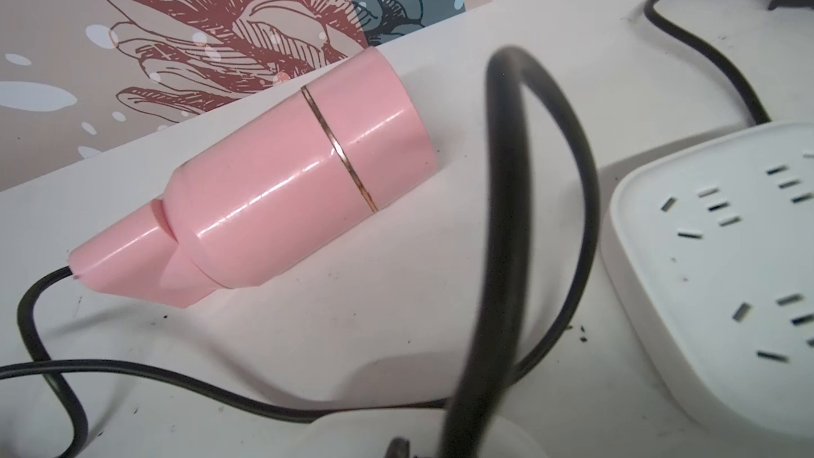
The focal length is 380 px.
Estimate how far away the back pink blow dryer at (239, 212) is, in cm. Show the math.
Real size ≈ 15.3 cm
Endpoints: (112, 293), (412, 103)
Size in the image = √((412 − 112)² + (293 − 103)²) = 355 px
Depth = focal length × real size / size in the image = 380 × 15.3 / 355 = 16.4 cm
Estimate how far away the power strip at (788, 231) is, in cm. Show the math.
Real size ≈ 10.9 cm
Endpoints: (788, 122), (788, 435)
Size in the image = 435 − 122 = 313 px
Depth = focal length × real size / size in the image = 380 × 10.9 / 313 = 13.2 cm
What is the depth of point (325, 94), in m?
0.170
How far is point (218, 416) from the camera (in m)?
0.179
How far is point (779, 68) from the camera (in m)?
0.197
